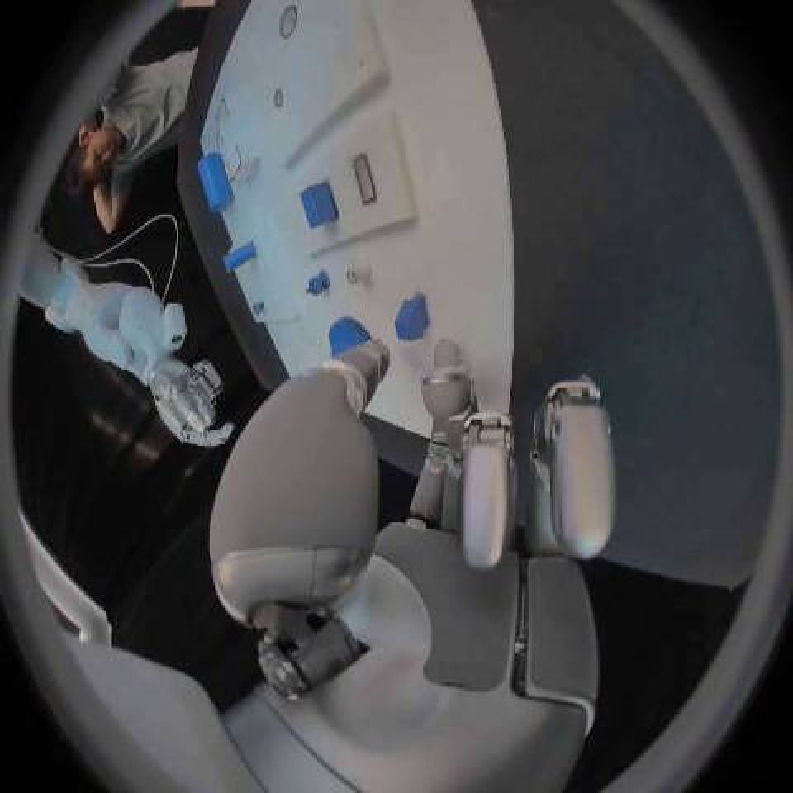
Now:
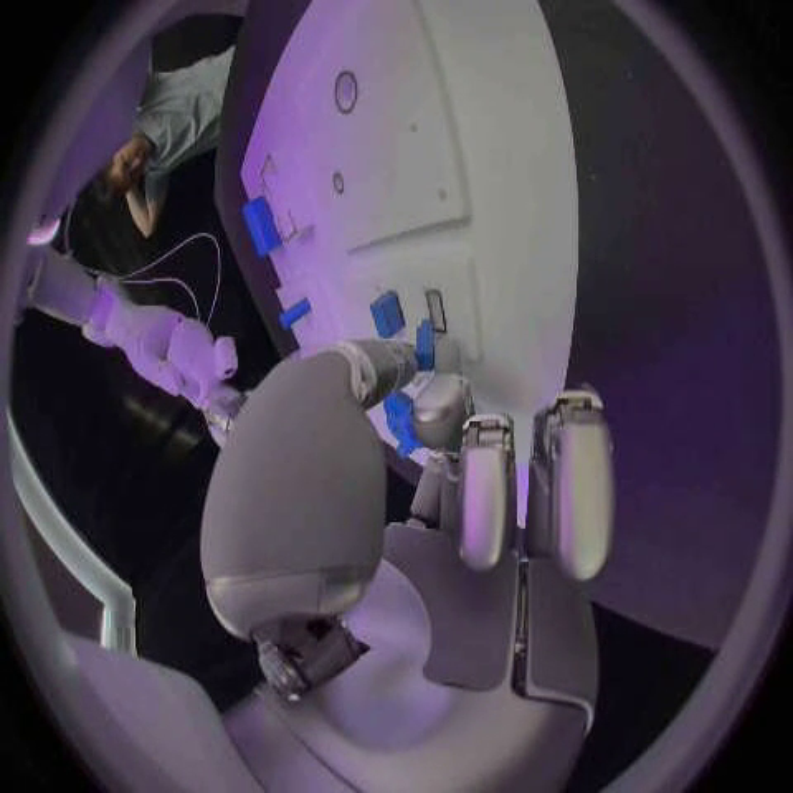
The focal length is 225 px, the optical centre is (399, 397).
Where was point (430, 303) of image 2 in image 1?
[358, 174]
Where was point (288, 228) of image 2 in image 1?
[235, 164]
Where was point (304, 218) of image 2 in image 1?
[250, 150]
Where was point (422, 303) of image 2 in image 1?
[351, 179]
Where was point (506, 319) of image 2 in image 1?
[435, 160]
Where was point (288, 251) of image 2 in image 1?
[236, 197]
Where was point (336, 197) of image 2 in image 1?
[276, 112]
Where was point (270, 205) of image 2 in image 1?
[222, 155]
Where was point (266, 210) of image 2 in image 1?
[219, 162]
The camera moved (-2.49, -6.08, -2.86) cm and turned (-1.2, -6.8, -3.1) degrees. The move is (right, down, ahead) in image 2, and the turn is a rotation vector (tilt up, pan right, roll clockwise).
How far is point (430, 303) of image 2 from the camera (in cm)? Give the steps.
Match in image 1: (358, 174)
Lens distortion: too large to triangulate
Estimated depth ≈ 13.4 cm
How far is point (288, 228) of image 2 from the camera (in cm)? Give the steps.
Match in image 1: (235, 164)
Lens distortion: too large to triangulate
Estimated depth ≈ 17.6 cm
